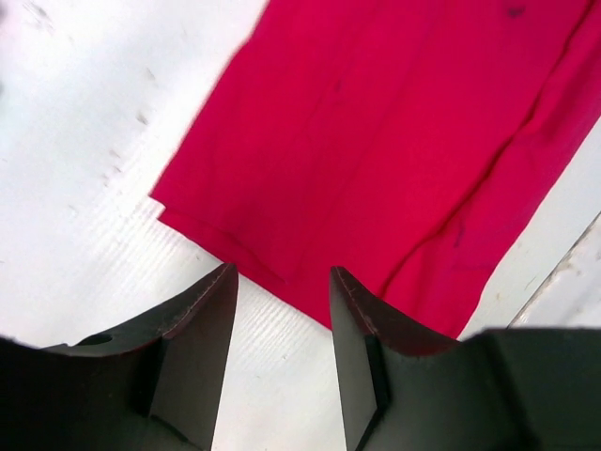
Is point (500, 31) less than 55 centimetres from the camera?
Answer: Yes.
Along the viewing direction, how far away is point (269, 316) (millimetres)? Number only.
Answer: 278
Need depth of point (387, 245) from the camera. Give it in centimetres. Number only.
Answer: 28
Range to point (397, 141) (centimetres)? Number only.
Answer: 27
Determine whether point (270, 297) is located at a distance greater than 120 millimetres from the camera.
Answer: Yes.
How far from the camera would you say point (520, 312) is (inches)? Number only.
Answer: 12
